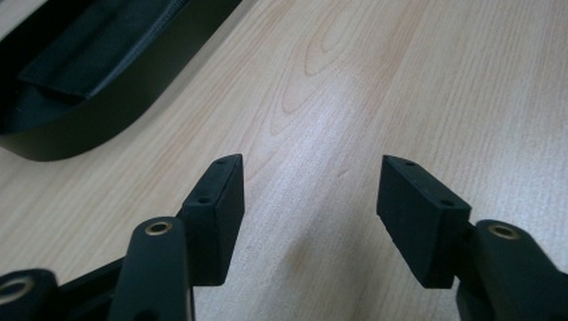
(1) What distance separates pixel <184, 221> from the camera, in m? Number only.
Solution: 0.071
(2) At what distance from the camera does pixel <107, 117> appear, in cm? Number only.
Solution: 17.8
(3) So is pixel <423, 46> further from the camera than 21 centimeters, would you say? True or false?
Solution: false
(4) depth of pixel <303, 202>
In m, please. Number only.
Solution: 0.135
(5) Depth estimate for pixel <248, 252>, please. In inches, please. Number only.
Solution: 5.1
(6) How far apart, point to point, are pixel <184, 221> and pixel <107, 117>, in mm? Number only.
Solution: 142
